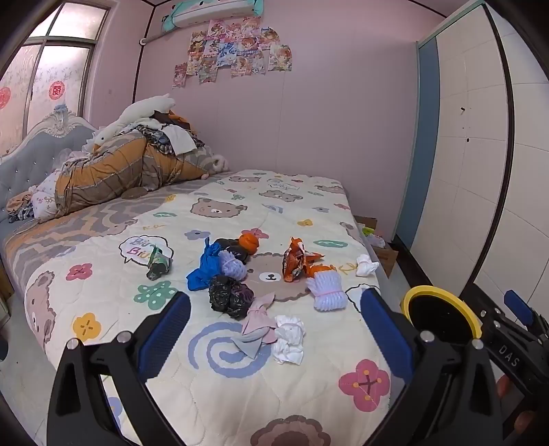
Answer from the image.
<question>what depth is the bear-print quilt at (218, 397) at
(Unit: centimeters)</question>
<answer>Looks like 19.4 centimeters.</answer>
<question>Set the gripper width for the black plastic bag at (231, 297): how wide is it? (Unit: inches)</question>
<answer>About 3.0 inches, judging by the image.</answer>
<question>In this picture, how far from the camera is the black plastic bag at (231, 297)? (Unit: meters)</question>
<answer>0.336 meters from the camera.</answer>
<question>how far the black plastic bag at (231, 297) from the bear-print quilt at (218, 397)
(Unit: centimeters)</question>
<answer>My estimate is 17.0 centimeters.</answer>
